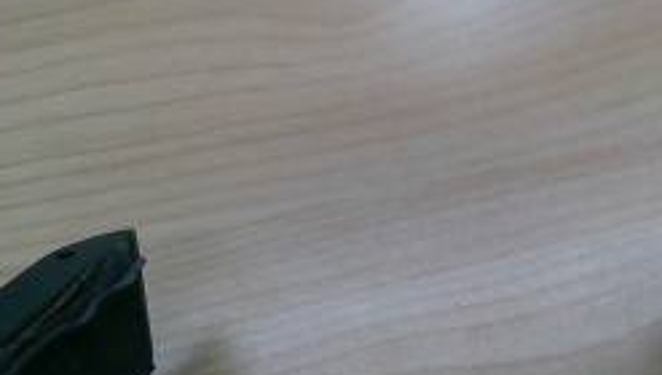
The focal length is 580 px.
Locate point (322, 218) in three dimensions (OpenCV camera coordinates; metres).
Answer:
(-0.002, 0.007, 0.125)

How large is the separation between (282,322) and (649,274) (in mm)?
73

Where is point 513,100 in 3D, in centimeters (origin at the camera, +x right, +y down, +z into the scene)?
(4.2, -2.0, 13.4)

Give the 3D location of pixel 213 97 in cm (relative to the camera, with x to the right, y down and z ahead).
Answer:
(-2.9, -2.2, 14.8)

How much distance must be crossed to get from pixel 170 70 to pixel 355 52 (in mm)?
47

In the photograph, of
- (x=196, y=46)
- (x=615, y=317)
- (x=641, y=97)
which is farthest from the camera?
(x=196, y=46)

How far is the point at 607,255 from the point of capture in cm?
11.2

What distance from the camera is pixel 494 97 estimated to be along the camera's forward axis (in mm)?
135

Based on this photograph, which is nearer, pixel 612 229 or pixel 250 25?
pixel 612 229

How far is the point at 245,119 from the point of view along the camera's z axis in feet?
0.47

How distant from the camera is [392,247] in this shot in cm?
11.9

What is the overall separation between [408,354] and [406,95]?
62 millimetres

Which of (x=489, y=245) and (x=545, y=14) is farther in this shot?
(x=545, y=14)

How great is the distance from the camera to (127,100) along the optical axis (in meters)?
0.15

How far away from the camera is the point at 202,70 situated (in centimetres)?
15.3

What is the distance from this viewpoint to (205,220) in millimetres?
128

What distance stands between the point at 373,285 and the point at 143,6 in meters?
0.11

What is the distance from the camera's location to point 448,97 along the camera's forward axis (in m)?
0.14

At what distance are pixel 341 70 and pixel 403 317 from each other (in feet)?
0.22

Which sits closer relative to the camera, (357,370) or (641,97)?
(357,370)

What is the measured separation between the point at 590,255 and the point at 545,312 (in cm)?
1.6

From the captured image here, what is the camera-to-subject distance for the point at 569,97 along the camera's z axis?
0.13 metres

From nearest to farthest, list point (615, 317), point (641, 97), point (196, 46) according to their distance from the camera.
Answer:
point (615, 317) < point (641, 97) < point (196, 46)
